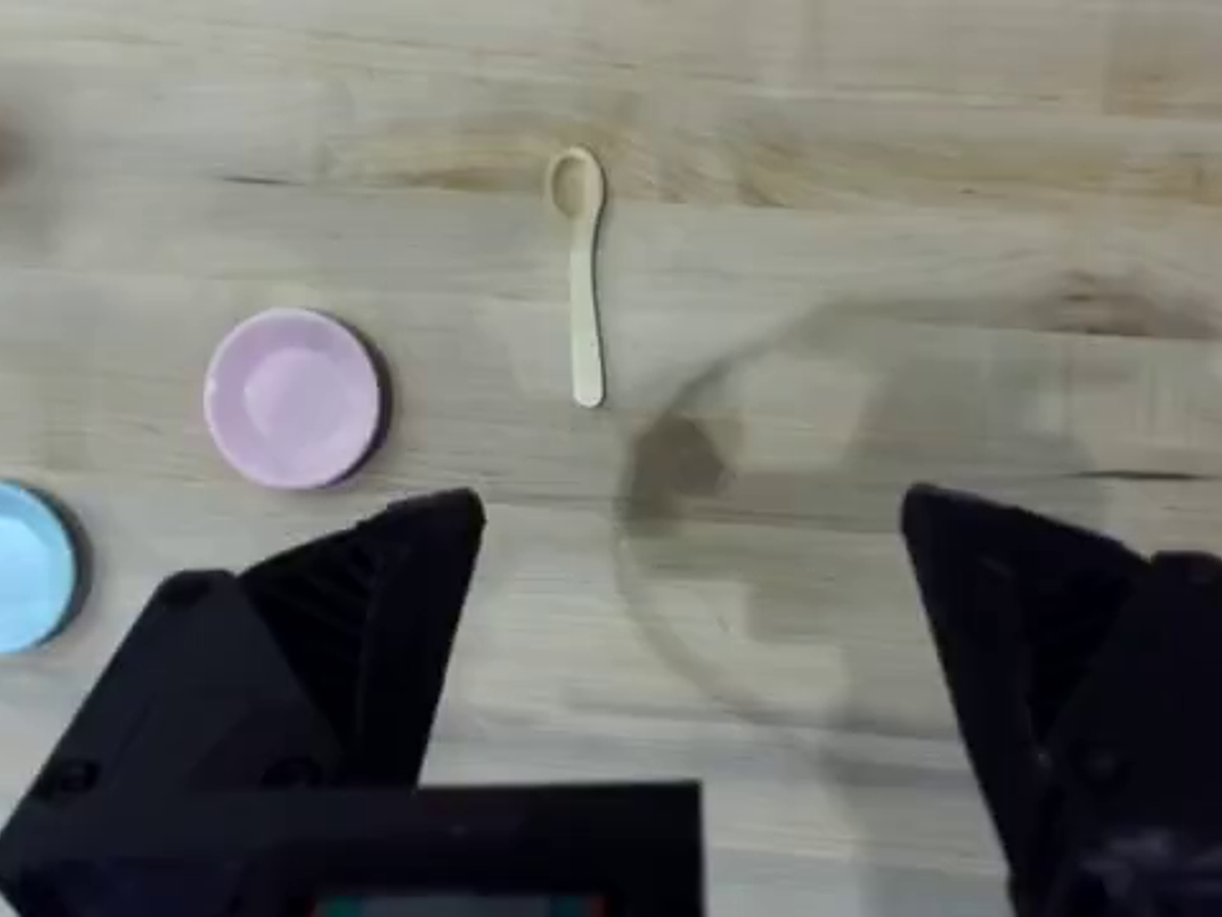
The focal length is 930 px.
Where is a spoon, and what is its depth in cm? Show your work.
Location: (584, 212)
Edges: (575, 149), (575, 401)
Size in the image = 401 - 149 = 252 px
Real size ≈ 10.9 cm
Depth = focal length · real size / size in the image = 930 · 10.9 / 252 = 40.2 cm
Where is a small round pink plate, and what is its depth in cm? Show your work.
Location: (296, 390)
Edges: (292, 309), (292, 487)
Size in the image = 487 - 309 = 178 px
Real size ≈ 7.8 cm
Depth = focal length · real size / size in the image = 930 · 7.8 / 178 = 40.8 cm
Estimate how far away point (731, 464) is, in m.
0.406
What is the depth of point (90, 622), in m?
0.430
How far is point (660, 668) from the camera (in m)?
0.412
